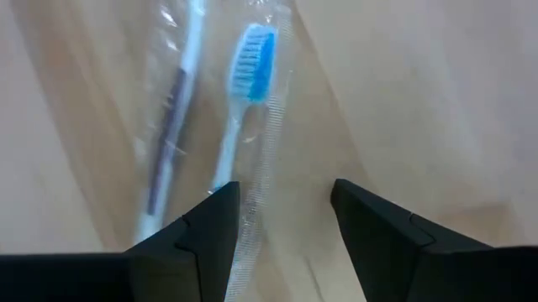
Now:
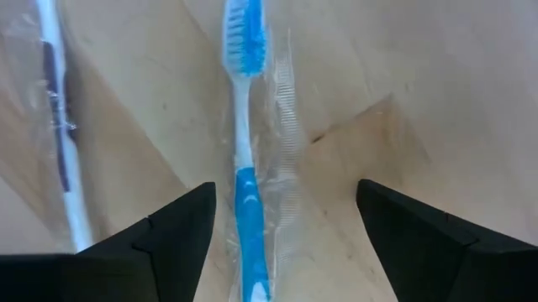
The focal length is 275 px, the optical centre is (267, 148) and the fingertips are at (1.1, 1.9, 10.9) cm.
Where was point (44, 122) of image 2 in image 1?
[153, 140]
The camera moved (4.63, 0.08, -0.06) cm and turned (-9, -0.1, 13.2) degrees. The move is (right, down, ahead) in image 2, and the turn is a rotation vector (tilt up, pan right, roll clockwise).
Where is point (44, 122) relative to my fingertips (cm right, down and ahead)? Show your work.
Same point in image 1: (153, 140)
Lens distortion: small
Corrected for the turn = (153, 140) rotated by (9, 0.1, -13.2) degrees = (149, 123)
Parallax in x = 149 - 44 = 105 px
Pixels from centre = 149 - 267 = -118 px
Depth = (focal length * move right - pixels from centre * move ahead) / parallax = (275 * 4.63 - (-118) * (-0.06)) / 105 = (1273.25 - 7.08) / 105 = 1266.17 / 105 = 12.1 cm
Right of the camera: about -10.0 cm
Down from the camera: about -1.1 cm
Offset = (right, down, depth) - fingertips = (-10.0, -1.1, 12.1) - (1.1, 1.9, 10.9) = (-11.1, -3.0, 1.2) cm
Between the fingers? no
